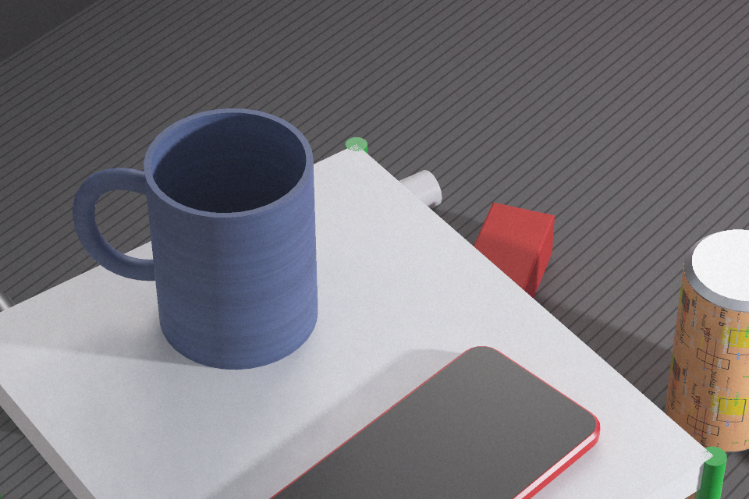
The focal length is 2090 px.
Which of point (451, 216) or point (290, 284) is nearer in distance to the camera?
point (290, 284)

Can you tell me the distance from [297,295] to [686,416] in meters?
0.356

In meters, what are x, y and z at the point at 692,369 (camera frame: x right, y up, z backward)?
(0.179, -0.068, -1.178)

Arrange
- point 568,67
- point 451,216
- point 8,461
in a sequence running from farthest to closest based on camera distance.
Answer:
point 568,67 → point 451,216 → point 8,461

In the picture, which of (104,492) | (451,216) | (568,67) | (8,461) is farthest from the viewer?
(568,67)

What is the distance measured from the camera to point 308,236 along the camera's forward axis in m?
0.919

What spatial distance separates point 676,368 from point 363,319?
0.292 m

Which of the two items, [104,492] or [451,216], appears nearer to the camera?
[104,492]

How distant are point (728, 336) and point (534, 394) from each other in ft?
0.850

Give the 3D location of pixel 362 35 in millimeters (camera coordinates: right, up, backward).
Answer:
(-9, 155, -1512)

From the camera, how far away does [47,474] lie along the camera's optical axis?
3.949 feet

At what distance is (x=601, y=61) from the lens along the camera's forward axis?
1.488m

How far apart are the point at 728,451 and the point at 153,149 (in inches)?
17.75

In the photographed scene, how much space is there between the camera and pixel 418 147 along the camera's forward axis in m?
1.418

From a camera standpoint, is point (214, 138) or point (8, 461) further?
point (8, 461)

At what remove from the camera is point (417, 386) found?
0.934 meters

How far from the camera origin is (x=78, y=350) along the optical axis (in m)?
0.952

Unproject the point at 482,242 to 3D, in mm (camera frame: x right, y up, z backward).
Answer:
(67, 4, -1296)

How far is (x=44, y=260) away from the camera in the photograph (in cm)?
133.7

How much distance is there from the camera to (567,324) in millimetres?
1292

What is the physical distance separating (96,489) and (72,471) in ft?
0.049

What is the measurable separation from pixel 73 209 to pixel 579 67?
24.60 inches

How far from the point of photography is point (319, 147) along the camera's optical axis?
141.9cm
